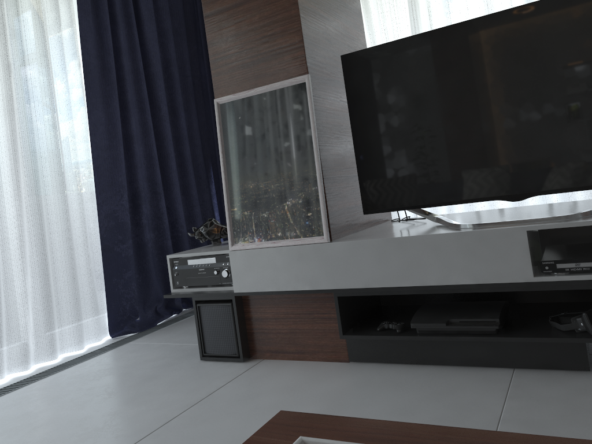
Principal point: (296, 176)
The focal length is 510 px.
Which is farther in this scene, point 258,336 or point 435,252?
point 258,336

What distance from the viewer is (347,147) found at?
2400mm

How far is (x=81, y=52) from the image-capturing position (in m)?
3.24

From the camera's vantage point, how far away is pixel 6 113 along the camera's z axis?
107 inches

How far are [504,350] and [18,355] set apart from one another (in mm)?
2321

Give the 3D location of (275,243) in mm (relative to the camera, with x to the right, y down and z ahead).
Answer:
(-88, 289, 2192)

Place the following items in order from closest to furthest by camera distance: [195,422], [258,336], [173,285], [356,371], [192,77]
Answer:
[195,422] → [356,371] → [258,336] → [173,285] → [192,77]

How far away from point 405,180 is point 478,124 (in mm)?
364

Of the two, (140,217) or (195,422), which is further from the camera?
(140,217)

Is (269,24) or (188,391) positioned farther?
(269,24)

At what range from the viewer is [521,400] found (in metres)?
1.56

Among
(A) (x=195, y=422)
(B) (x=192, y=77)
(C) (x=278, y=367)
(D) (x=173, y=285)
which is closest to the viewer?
(A) (x=195, y=422)

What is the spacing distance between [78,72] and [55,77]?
0.46 feet

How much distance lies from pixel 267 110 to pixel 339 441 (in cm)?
165

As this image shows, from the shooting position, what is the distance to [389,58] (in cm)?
213

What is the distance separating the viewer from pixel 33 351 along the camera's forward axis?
8.87ft

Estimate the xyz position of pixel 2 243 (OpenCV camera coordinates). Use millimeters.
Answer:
(-1526, 350, 2657)

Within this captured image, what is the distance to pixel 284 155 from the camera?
219 centimetres

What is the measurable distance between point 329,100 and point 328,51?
0.24 metres

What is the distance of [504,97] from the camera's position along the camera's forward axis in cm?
192

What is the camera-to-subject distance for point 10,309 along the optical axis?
8.64 ft

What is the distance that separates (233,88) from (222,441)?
1.44 m

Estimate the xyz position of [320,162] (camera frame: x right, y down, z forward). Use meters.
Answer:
(0.10, -0.06, 2.11)
